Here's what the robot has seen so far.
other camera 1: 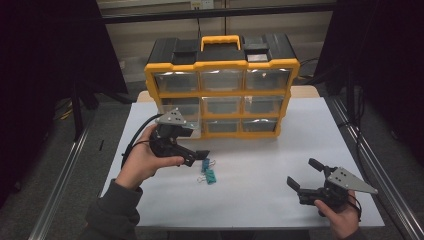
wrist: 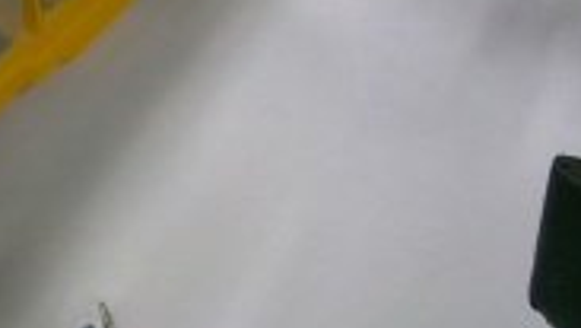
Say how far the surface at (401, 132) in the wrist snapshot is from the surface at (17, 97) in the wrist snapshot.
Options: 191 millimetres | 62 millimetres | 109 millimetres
191 millimetres
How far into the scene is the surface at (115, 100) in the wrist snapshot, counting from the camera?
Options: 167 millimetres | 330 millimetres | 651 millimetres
330 millimetres
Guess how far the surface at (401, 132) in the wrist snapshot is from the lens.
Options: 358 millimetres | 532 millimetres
358 millimetres
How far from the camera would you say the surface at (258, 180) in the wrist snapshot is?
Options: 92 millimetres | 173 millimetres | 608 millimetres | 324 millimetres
324 millimetres
